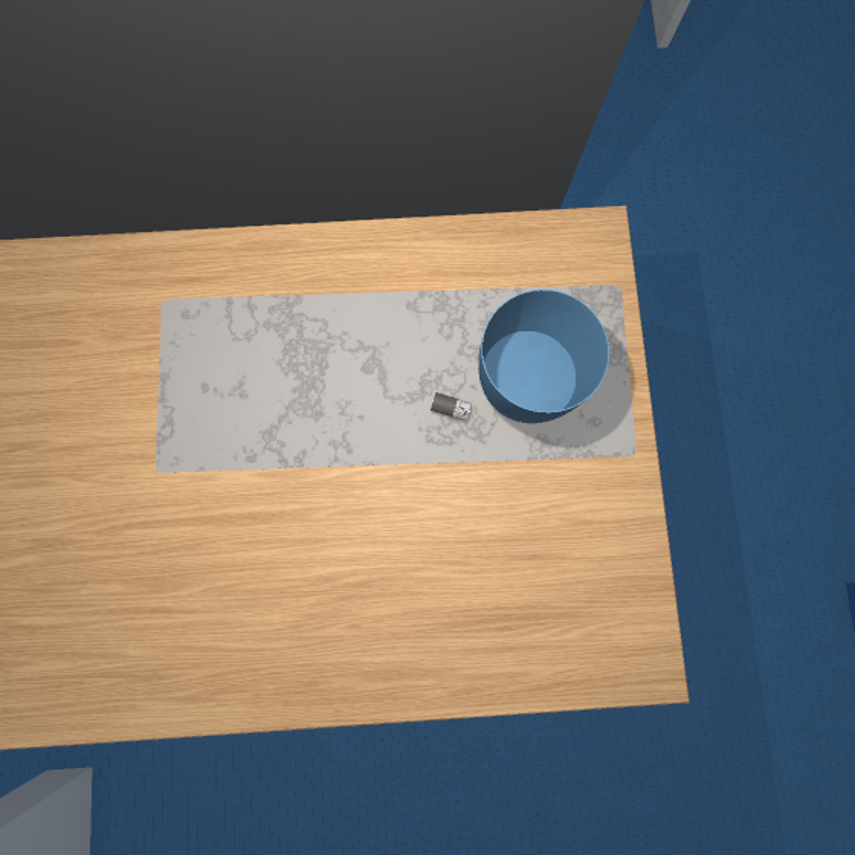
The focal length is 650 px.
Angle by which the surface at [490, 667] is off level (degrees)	0
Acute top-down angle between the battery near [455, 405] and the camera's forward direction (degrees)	75
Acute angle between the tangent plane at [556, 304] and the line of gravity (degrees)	2
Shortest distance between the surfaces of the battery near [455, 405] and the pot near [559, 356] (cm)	2.2
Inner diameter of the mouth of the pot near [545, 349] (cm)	15.1
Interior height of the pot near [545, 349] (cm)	12.3
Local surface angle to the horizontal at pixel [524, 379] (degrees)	0
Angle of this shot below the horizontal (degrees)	80
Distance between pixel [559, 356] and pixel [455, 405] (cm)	16.6
